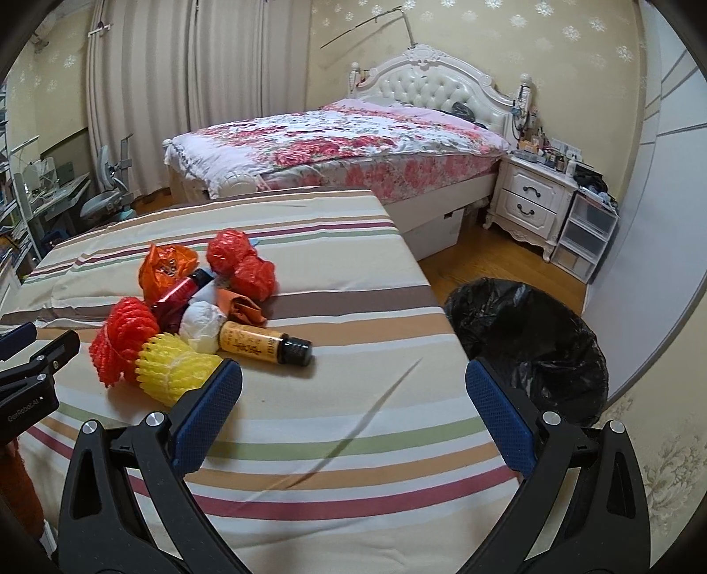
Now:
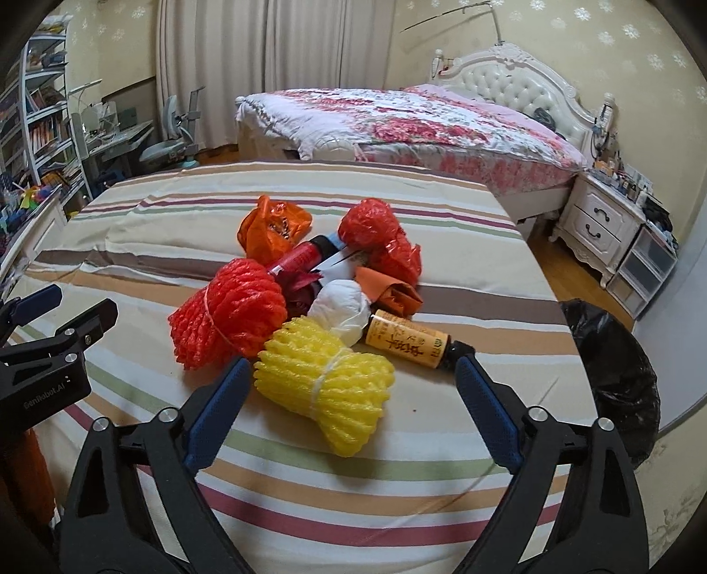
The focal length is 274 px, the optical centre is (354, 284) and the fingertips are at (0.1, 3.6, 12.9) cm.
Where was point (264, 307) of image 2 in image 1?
[137, 328]
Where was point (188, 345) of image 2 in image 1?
[97, 363]
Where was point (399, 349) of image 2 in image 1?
[244, 350]
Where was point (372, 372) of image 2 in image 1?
[199, 365]
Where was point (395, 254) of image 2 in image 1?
[240, 274]
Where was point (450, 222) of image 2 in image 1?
[319, 233]
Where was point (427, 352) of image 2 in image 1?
[264, 350]
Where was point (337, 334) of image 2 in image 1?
[193, 344]
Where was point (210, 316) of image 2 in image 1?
[109, 341]
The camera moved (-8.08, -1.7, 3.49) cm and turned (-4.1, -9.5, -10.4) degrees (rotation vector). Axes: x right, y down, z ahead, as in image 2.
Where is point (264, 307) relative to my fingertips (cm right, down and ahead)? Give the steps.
Match in image 1: (137, 328)
Lens distortion: too large to triangulate
Estimated depth ≈ 13.2 cm
Right of the camera ≈ -4.5 cm
Down from the camera ≈ 1.1 cm
From the fingertips = (right, down, depth) − fingertips = (-4.5, 1.1, 13.2) − (0.1, 3.6, 12.9) = (-4.6, -2.5, 0.3) cm
Would the fingertips close on that exact spot? no
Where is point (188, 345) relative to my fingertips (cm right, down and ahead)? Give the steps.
Match in image 1: (97, 363)
Lens distortion: too large to triangulate
Estimated depth ≈ 11.9 cm
Right of the camera ≈ -8.6 cm
Down from the camera ≈ 3.1 cm
From the fingertips = (right, down, depth) − fingertips = (-8.6, 3.1, 11.9) − (0.1, 3.6, 12.9) = (-8.7, -0.5, -1.0) cm
Would the fingertips close on that exact spot? no
